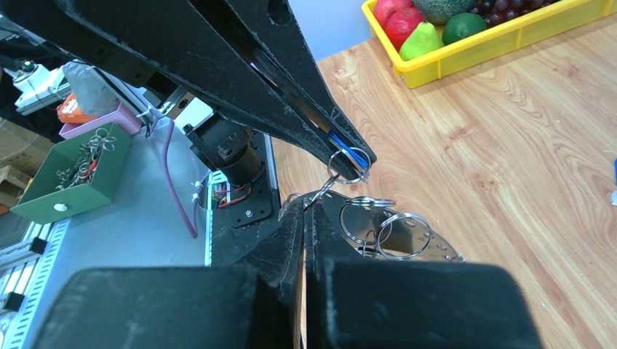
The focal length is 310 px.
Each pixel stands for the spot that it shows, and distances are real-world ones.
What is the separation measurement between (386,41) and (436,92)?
123mm

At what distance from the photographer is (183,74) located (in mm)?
91

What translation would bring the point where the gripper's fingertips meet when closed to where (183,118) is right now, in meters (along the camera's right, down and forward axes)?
(-0.154, -0.089, 0.260)

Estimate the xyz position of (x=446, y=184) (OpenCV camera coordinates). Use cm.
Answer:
(18.6, 1.5, 41.1)

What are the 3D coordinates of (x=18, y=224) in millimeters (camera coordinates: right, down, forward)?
(-664, 119, 716)

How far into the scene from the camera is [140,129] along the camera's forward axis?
763mm

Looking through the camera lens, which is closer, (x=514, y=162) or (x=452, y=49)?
(x=514, y=162)

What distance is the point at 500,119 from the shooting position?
0.439 m

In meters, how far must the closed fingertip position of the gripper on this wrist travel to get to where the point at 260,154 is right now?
0.411

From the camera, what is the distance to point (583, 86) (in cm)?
42.4

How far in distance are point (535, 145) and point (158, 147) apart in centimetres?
69.6

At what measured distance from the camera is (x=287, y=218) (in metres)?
0.120

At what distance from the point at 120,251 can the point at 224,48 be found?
1.884 feet

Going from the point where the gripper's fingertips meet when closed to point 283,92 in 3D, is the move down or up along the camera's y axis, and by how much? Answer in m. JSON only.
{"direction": "up", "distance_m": 0.047}

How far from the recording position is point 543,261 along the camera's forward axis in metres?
0.324

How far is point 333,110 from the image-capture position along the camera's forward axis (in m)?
0.121

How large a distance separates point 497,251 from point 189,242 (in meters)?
0.433

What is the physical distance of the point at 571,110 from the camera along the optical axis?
41.0 centimetres

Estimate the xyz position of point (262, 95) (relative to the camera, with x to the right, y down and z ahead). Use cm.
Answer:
(-1.5, -2.7, 10.8)

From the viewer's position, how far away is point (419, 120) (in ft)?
1.607

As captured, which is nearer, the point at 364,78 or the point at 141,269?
the point at 141,269

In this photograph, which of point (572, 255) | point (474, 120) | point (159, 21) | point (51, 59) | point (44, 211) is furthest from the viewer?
point (51, 59)

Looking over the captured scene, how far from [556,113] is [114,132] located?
2.709 feet

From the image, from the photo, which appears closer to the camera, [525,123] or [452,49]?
[525,123]

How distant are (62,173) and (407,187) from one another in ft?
2.546

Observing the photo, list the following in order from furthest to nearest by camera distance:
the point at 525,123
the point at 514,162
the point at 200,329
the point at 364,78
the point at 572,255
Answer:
1. the point at 364,78
2. the point at 525,123
3. the point at 514,162
4. the point at 572,255
5. the point at 200,329

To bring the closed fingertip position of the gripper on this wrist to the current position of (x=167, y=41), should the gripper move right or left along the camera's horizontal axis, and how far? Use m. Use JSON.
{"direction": "left", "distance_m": 0.031}
